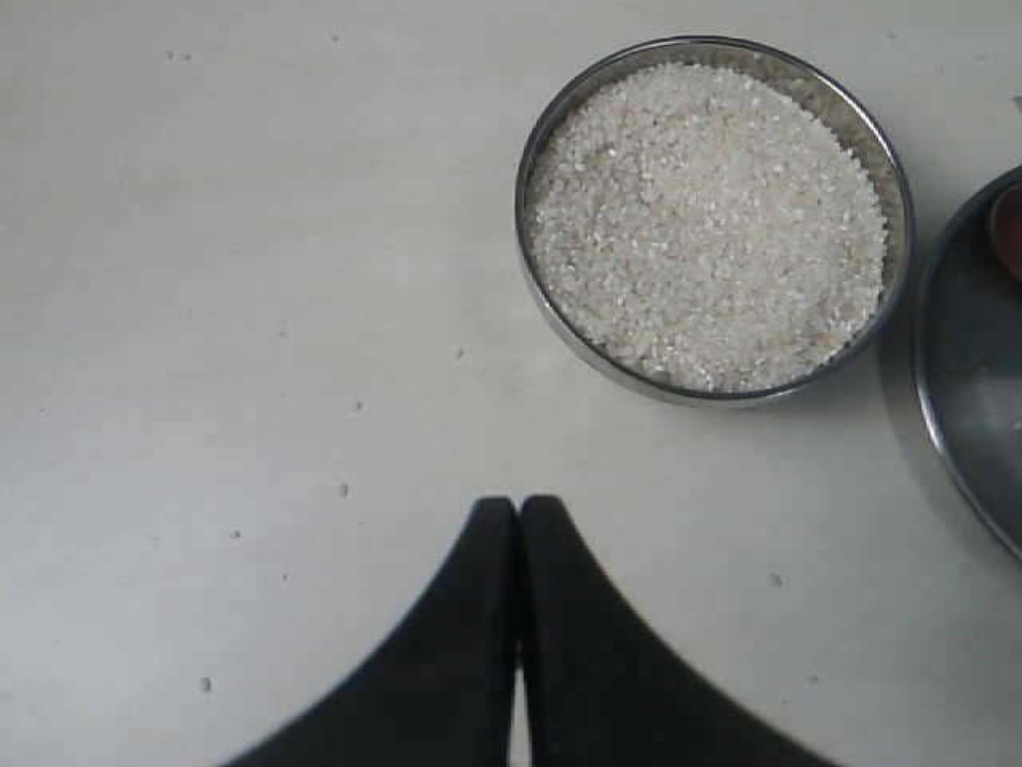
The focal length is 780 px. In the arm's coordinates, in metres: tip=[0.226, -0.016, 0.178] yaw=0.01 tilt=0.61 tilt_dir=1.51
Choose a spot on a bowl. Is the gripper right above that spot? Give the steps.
Bowl: at (551, 144)
Going straight down, the gripper lands at: (488, 552)
Offset right in the picture ≈ 0.021 m
Offset up in the picture ≈ 0.147 m
Picture right, in the arm's axes = (cos(yaw), sin(yaw)) = (cos(0.01), sin(0.01)) = (1.000, 0.010)
Picture up, in the arm's axes = (-sin(yaw), cos(yaw)) = (-0.010, 1.000)
Move = offset right × picture right + offset up × picture up = 0.021 × (1.000, 0.010) + 0.147 × (-0.010, 1.000) = (0.020, 0.147) m
Goal = tip + move = (0.226, -0.016) + (0.020, 0.147) = (0.246, 0.131) m
Distance to move = √(0.020² + 0.147²) = 0.148 m
Lined up (within 0.02 m)? 0.148 ≥ 0.02, so no
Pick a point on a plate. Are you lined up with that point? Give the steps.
Plate: at (974, 401)
Going straight down, the gripper lands at: (488, 552)
Offset right in the picture ≈ 0.193 m
Offset up in the picture ≈ 0.059 m
Picture right, in the arm's axes = (cos(yaw), sin(yaw)) = (cos(0.01), sin(0.01)) = (1.000, 0.010)
Picture up, in the arm's axes = (-sin(yaw), cos(yaw)) = (-0.010, 1.000)
Move = offset right × picture right + offset up × picture up = 0.193 × (1.000, 0.010) + 0.059 × (-0.010, 1.000) = (0.192, 0.061) m
Goal = tip + move = (0.226, -0.016) + (0.192, 0.061) = (0.418, 0.045) m
Distance to move = √(0.192² + 0.061²) = 0.201 m
Lined up (within 0.02 m)? 0.201 ≥ 0.02, so no
